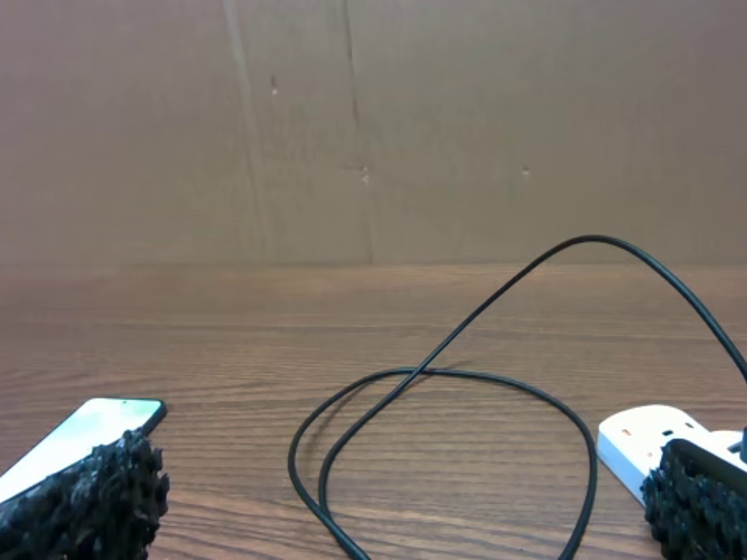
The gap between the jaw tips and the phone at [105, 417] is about 40.0 centimeters.
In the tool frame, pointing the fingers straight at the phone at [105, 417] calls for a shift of 24.9 centimeters left and 19.7 centimeters down.
